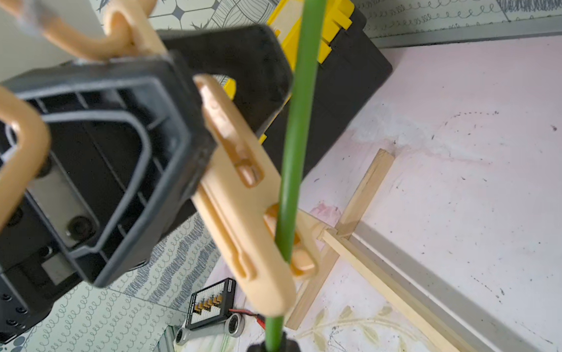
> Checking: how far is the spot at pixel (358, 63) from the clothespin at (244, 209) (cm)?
49.5 centimetres
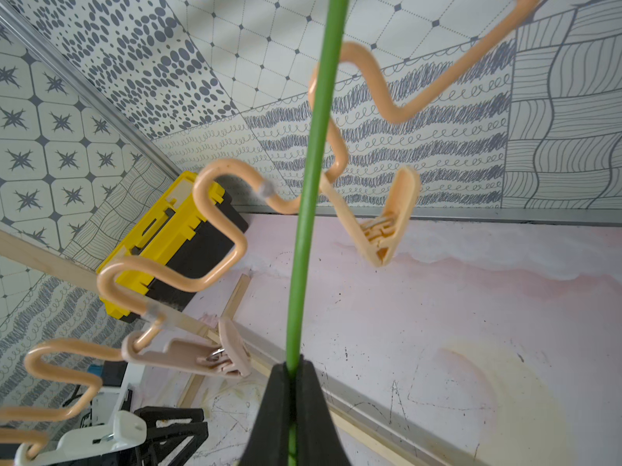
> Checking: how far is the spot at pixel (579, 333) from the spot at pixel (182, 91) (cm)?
70.7 centimetres
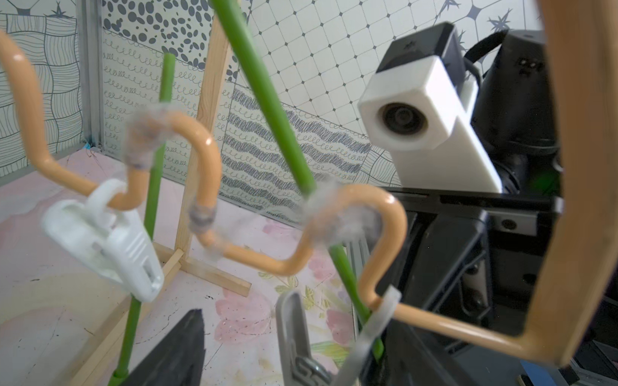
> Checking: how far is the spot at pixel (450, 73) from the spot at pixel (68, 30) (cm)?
73.9 centimetres
